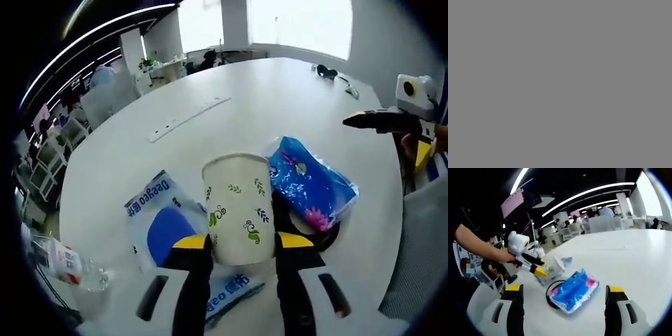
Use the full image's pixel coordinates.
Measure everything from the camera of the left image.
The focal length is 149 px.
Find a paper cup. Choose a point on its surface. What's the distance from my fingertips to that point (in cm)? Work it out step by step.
Where the fingertips would meet: at (235, 229), depth ~ 12.4 cm
Paper cup: at (236, 206), depth ~ 10.0 cm
Forward = object depth - fingertip depth = 10.0 - 12.4 = -2.4 cm
Right of the fingertips ~ 0.2 cm
Down from the fingertips ~ -2.7 cm
Distance = sqrt(forward**2 + right**2 + down**2) = sqrt((-2.4)**2 + 0.2**2 + (-2.7)**2) = 3.6 cm
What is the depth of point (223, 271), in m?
0.14
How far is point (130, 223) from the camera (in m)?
0.18
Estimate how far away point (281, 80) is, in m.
0.58
